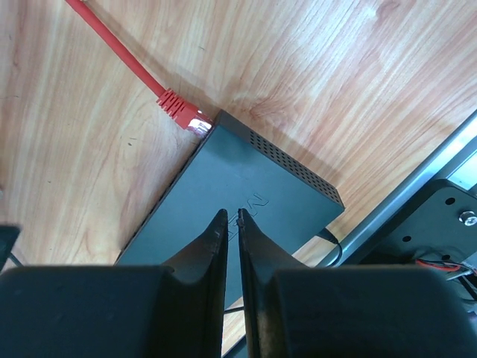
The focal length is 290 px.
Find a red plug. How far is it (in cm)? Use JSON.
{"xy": [179, 108], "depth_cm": 16.5}
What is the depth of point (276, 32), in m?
0.155
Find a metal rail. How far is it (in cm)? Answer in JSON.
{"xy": [408, 189], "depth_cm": 20.3}
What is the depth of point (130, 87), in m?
0.174
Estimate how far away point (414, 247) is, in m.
0.226
